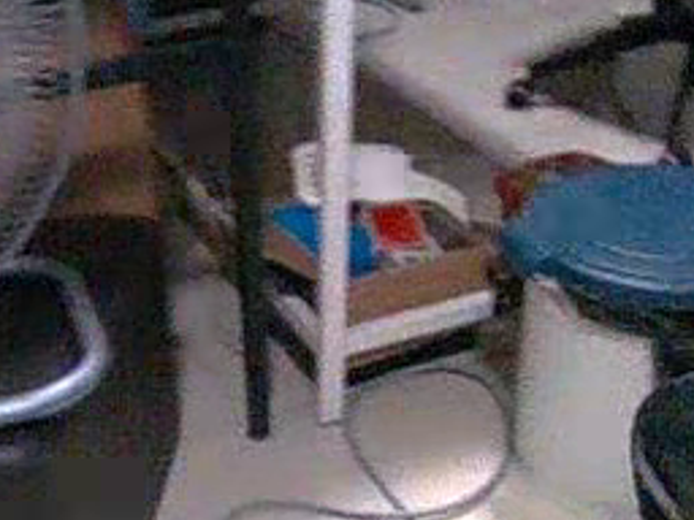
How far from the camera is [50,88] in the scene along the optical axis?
72.1 centimetres

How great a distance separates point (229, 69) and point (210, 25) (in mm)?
44

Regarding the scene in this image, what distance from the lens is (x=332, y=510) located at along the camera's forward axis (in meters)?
1.16

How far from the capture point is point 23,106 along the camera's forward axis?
0.72 metres

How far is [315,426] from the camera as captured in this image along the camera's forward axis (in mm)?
1271

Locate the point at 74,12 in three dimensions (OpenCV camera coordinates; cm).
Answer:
(-17.2, -15.6, 69.3)

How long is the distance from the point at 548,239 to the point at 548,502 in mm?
298

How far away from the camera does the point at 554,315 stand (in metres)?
1.07

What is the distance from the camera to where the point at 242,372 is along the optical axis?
53.03 inches

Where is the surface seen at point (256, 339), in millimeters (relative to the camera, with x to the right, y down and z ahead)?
(-101, 87, 1206)

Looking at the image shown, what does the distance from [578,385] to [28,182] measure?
582mm

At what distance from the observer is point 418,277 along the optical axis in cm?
125.2

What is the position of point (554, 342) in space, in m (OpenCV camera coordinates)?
(0.194, 0.080, 1.090)

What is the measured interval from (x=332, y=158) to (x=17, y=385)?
0.42 meters

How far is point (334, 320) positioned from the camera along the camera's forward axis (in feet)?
3.91

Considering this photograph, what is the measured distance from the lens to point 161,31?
3.401 ft
